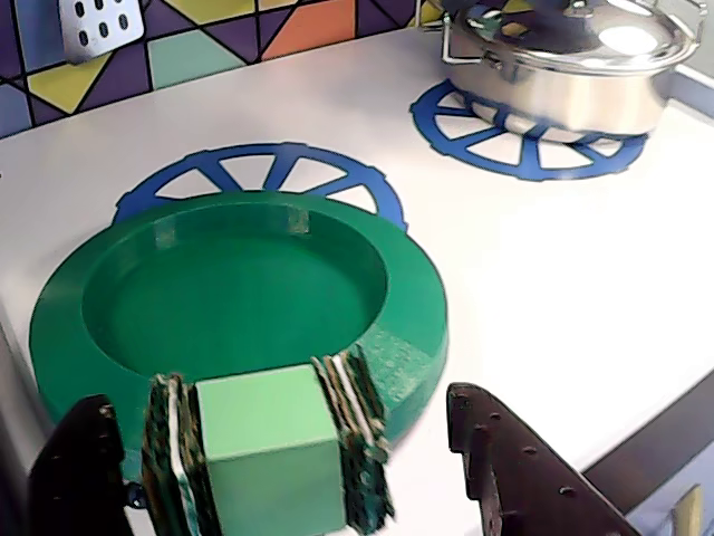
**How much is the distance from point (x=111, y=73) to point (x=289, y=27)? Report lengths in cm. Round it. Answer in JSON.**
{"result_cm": 11}

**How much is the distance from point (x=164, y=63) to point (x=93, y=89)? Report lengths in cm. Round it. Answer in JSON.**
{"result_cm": 4}

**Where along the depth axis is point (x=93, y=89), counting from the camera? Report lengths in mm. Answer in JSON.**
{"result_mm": 382}

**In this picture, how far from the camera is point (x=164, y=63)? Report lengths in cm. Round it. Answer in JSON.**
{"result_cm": 40}

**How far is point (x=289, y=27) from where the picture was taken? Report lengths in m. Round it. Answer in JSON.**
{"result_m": 0.43}

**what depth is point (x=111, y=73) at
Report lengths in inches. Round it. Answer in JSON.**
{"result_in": 15}

